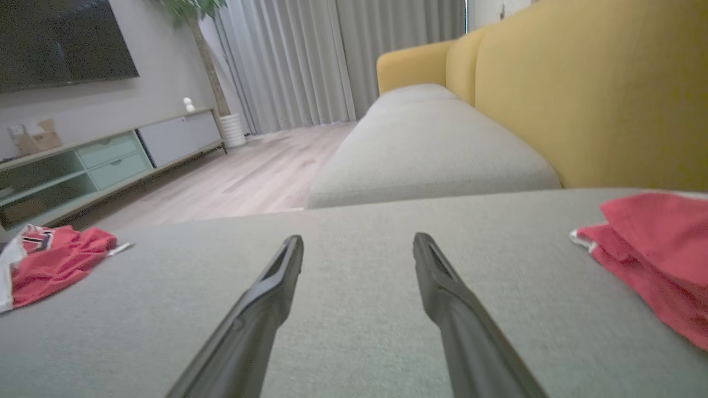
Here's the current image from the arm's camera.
Query: Do you think the point at (516, 312) or the point at (514, 89) is closer to the camera?
Result: The point at (516, 312).
Query: What depth would a depth sensor at the camera report for the point at (376, 87) (millimetres)? No need to be exact. Write numbers in words.
Result: Three thousand three hundred eighty-four millimetres.
Query: Please verify whether the lens is less than 5000 millimetres from the point at (99, 134).
Result: Yep.
Query: Estimate depth: the point at (180, 240). [millimetres] No need to be exact. Write numbers in words.
Result: Four hundred twenty-six millimetres.
Query: Give the depth of the point at (280, 203) relative to the camera. [millimetres] No need to be exact. Write numbers in words.
Result: One thousand five hundred eight millimetres.
Query: Estimate the distance that separates the point at (514, 89) and the point at (376, 87). [millimetres] No need to be exact. Write numbers in words.
Result: Two thousand eight hundred seventy-two millimetres.
Query: Now find how far the point at (280, 203) is from the point at (516, 312). [millimetres] No need to be exact. Write numbers in words.
Result: One thousand four hundred eighteen millimetres.
Query: Does the point at (593, 352) sit beyond the 340 millimetres mark from the camera?
Result: Nope.
